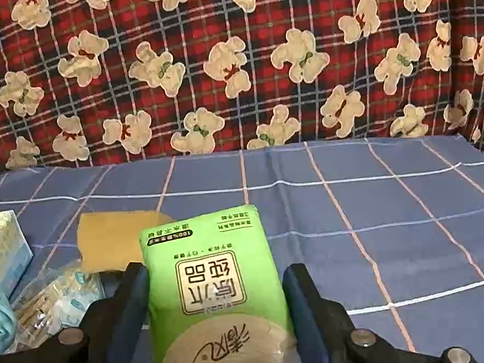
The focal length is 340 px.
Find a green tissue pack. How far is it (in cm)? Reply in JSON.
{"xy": [221, 328], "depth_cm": 10.1}
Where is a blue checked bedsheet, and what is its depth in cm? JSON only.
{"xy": [438, 253], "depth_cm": 22.9}
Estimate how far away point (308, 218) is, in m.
0.298
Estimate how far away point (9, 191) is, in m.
0.412
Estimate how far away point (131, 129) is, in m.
0.456
